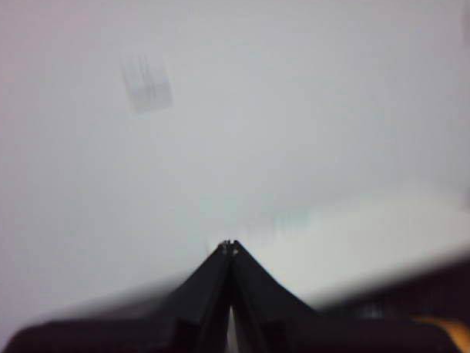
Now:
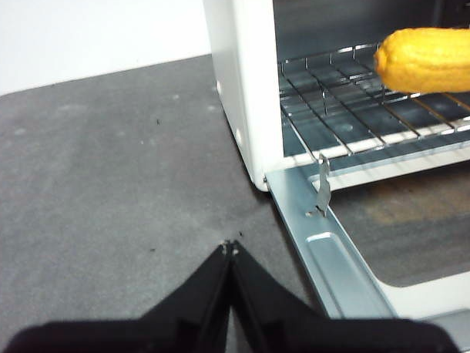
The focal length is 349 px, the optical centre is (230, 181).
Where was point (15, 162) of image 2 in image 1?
out of view
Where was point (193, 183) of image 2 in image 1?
out of view
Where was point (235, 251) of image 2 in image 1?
on the gripper
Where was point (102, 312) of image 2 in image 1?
out of view
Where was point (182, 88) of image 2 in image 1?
hidden
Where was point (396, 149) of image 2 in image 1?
out of view
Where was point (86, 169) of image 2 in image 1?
out of view
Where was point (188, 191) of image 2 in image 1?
out of view
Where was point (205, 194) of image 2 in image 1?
out of view
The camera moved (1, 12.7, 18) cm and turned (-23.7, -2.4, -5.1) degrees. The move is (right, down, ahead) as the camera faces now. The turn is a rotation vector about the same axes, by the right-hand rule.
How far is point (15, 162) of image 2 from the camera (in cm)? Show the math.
In image 1: out of view, so can't triangulate
Estimated depth ≈ 43.3 cm
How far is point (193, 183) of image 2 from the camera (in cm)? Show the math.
In image 1: out of view, so can't triangulate
Estimated depth ≈ 34.5 cm
